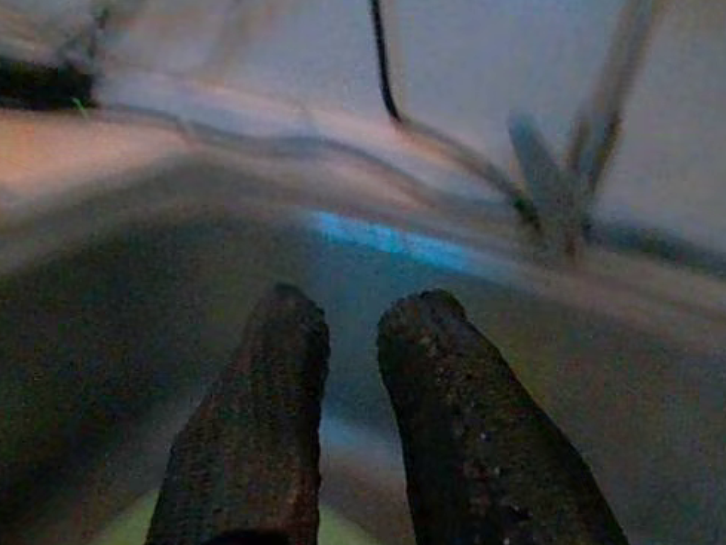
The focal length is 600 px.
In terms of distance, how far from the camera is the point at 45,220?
0.31 m

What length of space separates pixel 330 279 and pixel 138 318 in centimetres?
12.8

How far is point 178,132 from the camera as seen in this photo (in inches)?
19.09

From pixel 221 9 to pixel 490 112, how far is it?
0.23 metres

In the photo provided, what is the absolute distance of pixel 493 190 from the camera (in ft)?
1.46

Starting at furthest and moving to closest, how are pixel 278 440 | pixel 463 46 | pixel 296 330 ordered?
pixel 463 46 → pixel 296 330 → pixel 278 440

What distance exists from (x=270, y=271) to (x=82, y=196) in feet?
0.42

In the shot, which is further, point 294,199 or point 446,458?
point 294,199

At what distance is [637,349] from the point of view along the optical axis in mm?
370

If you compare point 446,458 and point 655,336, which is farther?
point 655,336

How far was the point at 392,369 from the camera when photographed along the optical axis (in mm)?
95

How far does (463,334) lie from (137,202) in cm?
31.3

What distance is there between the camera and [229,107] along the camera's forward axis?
0.49m

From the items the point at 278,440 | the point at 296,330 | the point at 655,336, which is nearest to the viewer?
the point at 278,440

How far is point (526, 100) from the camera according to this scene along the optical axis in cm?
42.3

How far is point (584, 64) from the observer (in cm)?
40.3

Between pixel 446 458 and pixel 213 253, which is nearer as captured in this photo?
pixel 446 458

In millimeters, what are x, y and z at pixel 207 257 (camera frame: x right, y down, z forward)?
(-101, -9, 376)

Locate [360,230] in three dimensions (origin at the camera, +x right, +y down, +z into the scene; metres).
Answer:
(-0.002, -0.028, 0.396)

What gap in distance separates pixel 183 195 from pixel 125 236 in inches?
2.42

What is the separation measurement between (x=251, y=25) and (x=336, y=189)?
15.3 cm

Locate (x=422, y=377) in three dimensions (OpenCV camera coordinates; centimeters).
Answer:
(0.8, 1.5, 8.3)

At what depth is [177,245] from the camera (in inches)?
14.20
